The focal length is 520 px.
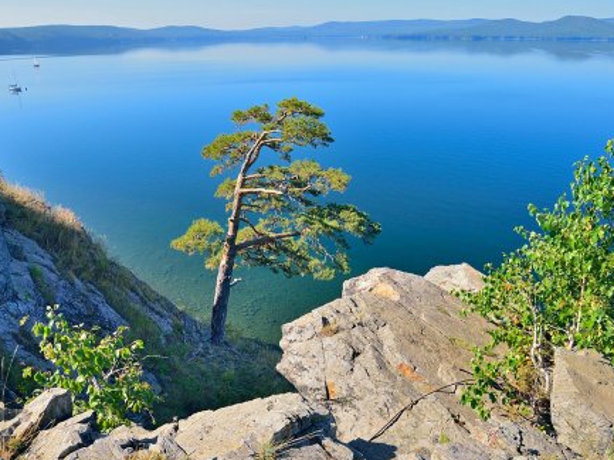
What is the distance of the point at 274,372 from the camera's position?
71.9 feet

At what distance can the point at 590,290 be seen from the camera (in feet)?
36.0

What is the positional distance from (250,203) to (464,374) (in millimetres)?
13618

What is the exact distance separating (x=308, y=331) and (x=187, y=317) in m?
13.7

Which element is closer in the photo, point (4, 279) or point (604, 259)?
point (604, 259)

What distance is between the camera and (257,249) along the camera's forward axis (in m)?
25.3

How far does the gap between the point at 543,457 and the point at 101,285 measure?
1807cm

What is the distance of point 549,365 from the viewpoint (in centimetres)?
1218

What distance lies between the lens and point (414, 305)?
16.0 meters

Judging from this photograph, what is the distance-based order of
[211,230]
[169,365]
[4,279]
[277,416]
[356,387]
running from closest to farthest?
[277,416], [356,387], [4,279], [169,365], [211,230]

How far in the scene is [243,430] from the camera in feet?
30.3

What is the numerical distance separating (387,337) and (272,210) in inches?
496

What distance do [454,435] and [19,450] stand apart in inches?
328

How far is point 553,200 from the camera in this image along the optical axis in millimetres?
53750

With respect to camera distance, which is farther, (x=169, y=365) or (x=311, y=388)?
(x=169, y=365)

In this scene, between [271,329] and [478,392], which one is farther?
[271,329]

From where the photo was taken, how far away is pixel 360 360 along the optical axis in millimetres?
13826

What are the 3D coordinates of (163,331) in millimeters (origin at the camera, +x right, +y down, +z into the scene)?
(-6079, 4327, 22163)

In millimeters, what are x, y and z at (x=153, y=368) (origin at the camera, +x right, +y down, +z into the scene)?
(-5383, 4880, 18407)

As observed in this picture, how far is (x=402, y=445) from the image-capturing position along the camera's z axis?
11.3 metres

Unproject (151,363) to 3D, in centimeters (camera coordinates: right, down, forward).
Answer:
(-553, 472, 1854)

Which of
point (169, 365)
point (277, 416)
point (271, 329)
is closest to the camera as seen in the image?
point (277, 416)

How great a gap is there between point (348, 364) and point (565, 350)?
524cm
